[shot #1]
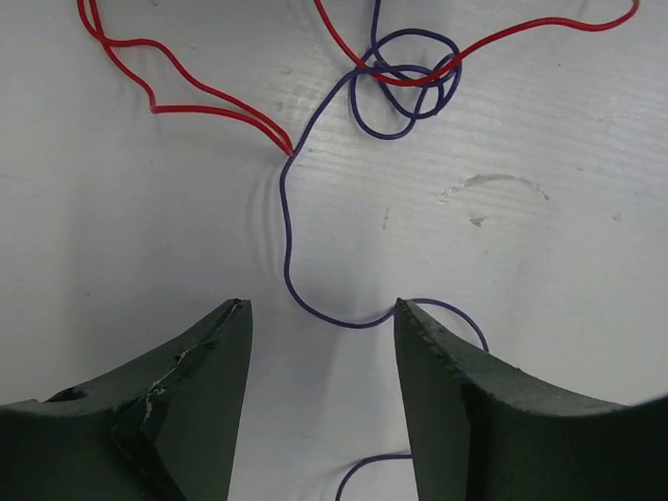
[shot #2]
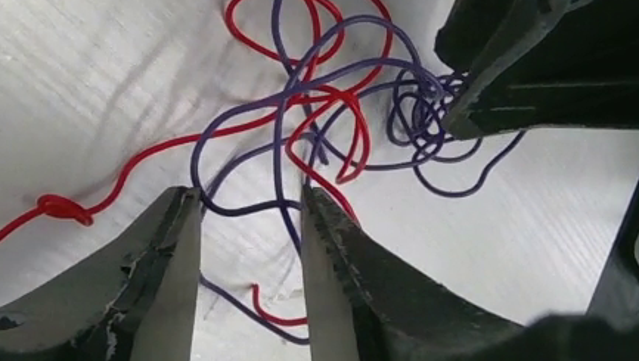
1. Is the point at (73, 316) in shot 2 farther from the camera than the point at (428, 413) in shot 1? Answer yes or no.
No.
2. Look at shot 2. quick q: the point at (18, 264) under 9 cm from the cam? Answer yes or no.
No.
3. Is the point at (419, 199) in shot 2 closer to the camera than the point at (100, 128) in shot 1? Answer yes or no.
No.
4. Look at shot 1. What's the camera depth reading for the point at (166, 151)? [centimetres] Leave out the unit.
15.9
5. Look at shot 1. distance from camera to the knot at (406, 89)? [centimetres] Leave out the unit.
16.4
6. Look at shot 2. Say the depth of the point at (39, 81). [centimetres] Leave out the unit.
14.9
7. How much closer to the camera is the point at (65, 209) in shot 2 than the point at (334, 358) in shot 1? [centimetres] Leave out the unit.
2.6
